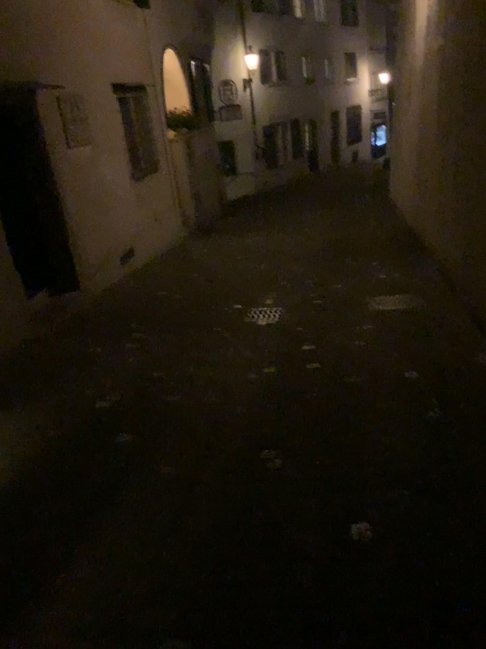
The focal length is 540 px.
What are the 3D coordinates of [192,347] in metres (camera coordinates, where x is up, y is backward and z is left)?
(-0.25, -4.53, 0.42)

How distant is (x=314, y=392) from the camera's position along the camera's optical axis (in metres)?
3.45

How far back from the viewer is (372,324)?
4477 mm

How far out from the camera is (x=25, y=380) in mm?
4027

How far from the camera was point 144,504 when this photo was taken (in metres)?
2.48

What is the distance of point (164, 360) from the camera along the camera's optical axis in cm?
428

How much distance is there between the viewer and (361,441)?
9.09 ft

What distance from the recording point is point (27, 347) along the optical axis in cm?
484

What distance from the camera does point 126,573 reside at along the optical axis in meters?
2.06

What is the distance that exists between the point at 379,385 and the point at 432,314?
139 cm

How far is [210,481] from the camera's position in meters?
2.61

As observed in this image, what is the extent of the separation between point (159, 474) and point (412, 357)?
201 cm

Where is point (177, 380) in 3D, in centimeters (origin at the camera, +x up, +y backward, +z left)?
(-45, -388, 47)

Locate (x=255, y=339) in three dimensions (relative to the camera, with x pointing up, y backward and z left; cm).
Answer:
(-19, -455, -12)
